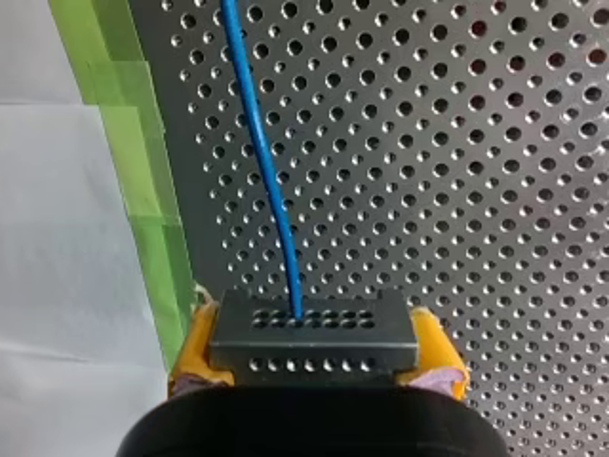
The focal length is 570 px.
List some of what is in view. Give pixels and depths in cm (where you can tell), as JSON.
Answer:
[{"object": "perforated table", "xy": [516, 191], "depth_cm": 35.1}, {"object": "blue cable", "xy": [267, 162]}, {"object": "connector", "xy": [314, 330]}]

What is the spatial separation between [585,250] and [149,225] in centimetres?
29.5

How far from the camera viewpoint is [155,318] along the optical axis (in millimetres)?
465

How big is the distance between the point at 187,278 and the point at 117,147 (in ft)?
0.363

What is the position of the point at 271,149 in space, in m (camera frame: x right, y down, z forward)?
(-0.021, -0.051, 0.368)

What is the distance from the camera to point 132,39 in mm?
347

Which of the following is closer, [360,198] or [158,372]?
[360,198]

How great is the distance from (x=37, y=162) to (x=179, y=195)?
108 mm

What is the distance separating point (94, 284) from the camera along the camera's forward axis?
464 mm

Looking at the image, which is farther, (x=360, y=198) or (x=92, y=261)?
(x=92, y=261)

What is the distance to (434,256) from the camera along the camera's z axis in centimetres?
38.5

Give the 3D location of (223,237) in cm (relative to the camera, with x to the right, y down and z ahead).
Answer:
(-5.8, 0.6, 40.9)

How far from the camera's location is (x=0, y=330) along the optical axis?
536 mm

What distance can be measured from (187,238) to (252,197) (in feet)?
0.211

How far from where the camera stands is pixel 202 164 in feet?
1.253

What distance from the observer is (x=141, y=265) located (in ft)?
1.439

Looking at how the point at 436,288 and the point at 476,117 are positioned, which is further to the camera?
the point at 436,288

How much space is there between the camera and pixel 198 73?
0.350 metres
